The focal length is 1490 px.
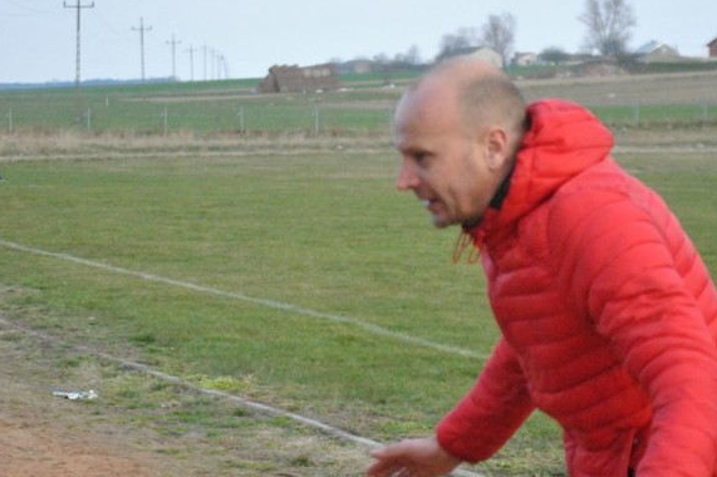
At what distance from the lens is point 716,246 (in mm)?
21305

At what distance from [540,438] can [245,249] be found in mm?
11799

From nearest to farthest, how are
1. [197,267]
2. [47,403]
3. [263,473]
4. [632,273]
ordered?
[632,273] < [263,473] < [47,403] < [197,267]

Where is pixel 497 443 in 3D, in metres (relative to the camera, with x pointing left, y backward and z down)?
(-0.36, -3.83, 0.53)

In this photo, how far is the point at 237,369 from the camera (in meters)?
11.7

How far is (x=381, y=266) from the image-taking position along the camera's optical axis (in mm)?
18933

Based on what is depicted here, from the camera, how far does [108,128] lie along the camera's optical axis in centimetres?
6009

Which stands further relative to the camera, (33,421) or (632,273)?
(33,421)

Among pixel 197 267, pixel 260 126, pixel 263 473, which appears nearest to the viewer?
pixel 263 473

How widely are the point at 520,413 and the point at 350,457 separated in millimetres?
5088

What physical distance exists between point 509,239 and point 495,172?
0.49 ft

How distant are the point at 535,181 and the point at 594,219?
0.53 ft

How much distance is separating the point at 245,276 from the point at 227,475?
378 inches

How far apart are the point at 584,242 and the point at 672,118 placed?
70.3 m

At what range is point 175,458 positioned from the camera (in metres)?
8.65

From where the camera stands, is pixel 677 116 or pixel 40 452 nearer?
pixel 40 452

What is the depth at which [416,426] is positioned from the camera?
31.6 feet

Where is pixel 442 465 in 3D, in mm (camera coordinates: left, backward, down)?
(-223, -3941, 600)

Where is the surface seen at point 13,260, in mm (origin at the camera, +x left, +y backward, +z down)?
(4393, -19093, 280)

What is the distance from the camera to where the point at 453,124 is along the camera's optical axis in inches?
120

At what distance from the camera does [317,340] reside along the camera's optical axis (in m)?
13.1

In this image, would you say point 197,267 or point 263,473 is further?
point 197,267

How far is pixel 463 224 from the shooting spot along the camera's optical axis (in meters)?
3.18
